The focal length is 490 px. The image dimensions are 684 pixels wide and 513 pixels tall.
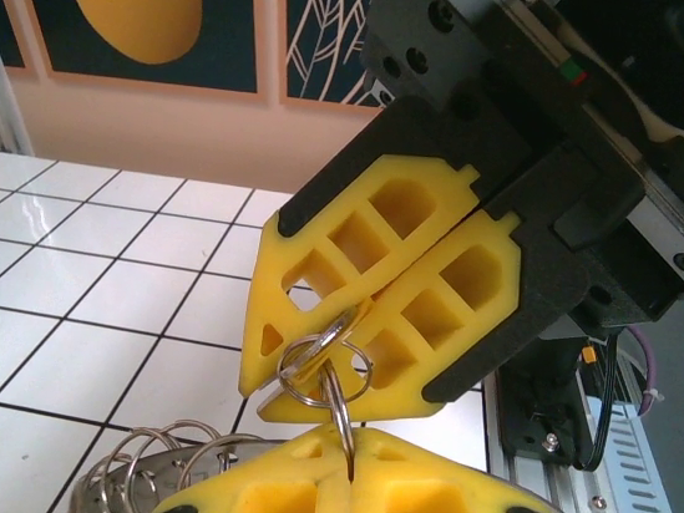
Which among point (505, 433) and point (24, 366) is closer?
point (505, 433)

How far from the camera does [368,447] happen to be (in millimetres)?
80

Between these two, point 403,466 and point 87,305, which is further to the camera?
point 87,305

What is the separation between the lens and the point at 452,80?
0.11 metres

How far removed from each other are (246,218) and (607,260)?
0.55m

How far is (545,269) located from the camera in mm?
95

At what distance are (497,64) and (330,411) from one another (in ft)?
0.24

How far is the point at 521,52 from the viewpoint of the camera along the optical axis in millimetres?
95

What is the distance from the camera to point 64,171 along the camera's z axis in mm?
699

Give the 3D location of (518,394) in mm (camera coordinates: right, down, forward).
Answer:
(150, 117, 412)

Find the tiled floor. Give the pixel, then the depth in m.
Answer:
(95, 285), 0.509 m

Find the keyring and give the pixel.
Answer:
(319, 369)

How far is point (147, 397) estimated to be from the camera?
403 mm

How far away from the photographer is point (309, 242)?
0.10 meters

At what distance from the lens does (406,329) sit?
9.7 centimetres

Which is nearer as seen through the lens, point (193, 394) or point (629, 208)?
point (629, 208)

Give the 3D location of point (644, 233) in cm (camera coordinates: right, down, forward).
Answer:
(6.8, -0.5, 11.1)

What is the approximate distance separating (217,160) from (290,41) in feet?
0.69

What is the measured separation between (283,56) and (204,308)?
35.8 cm
